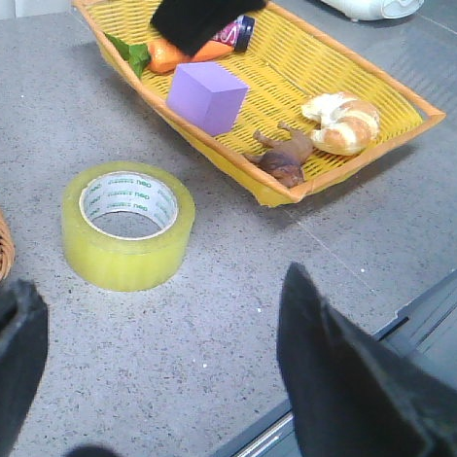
- Looking at the tape, would the bright yellow woven basket @ (292, 63) have to come closer to the camera or go farther from it to end up there?
- Closer
- The bright yellow woven basket @ (292, 63) stays put; if you carried the purple block @ (207, 94) there, would you move it right or left across the image?
- Right
- in this photo, which way does the tape have to slide to end up at the purple block @ (207, 94): right or left?
- Right
- is a 14 centimetres opening between the fingers too small for the tape? Answer yes or no.
- No
- In the camera image, is the bright yellow woven basket @ (292, 63) up or down from the tape?
- Up
- Moving the purple block @ (207, 94) toward the tape: up or down, as seen in the picture?
- Down
